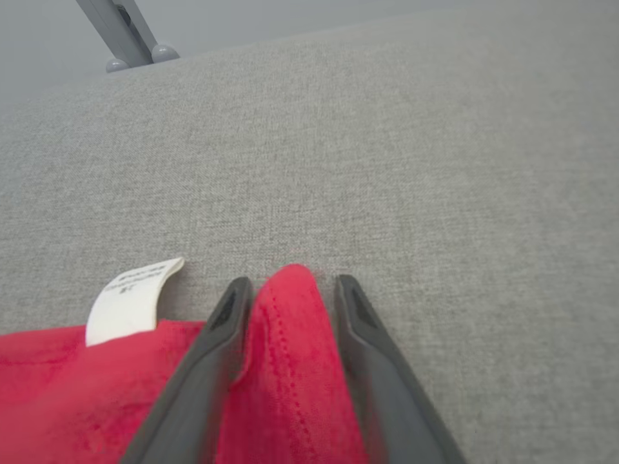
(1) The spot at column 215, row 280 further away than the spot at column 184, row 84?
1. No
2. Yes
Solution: 1
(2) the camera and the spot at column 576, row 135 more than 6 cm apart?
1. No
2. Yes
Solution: 2
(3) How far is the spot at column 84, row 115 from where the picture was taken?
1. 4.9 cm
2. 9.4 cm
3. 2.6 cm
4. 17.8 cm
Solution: 4
